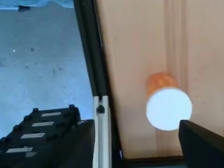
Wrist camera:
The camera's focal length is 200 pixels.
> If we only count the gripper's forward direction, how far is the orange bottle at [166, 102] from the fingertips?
The orange bottle at [166, 102] is 0.085 metres ahead.
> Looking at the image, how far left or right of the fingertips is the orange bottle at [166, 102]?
From here, 0.033 metres right.
